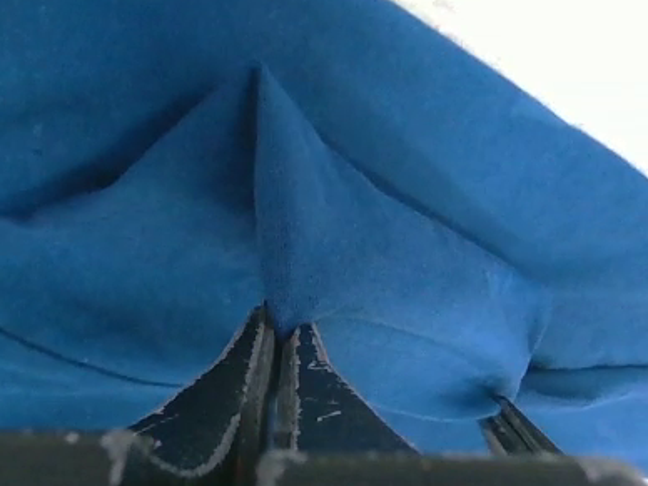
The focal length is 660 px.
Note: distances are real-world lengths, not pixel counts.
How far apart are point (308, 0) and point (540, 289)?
0.175 meters

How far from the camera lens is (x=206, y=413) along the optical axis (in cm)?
8.6

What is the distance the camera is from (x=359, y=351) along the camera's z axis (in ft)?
0.701

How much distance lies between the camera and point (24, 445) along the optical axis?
0.033 metres

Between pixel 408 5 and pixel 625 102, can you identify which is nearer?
pixel 408 5

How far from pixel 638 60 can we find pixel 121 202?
0.188 meters

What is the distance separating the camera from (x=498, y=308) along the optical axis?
0.253 meters

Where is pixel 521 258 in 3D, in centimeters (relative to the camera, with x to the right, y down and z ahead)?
(8.1, 0.6, 27.1)

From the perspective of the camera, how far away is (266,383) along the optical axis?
10.2 centimetres

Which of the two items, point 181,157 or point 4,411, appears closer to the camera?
point 181,157

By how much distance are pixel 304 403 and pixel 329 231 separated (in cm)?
9.9

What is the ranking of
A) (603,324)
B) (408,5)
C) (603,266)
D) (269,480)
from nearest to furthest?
(269,480) → (408,5) → (603,266) → (603,324)

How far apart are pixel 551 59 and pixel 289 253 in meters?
0.119

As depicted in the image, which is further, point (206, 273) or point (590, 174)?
point (590, 174)

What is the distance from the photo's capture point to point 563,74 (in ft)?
0.746

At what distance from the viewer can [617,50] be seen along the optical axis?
0.230 meters

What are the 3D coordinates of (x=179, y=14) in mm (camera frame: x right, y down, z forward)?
(-36, -56, 160)

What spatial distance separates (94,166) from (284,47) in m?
0.061

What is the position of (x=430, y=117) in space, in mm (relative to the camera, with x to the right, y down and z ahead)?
(33, -39, 206)

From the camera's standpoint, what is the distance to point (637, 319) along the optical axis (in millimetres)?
341

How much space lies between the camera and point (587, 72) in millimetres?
231

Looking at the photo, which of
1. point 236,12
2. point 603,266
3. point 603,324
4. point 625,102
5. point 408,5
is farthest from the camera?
point 603,324
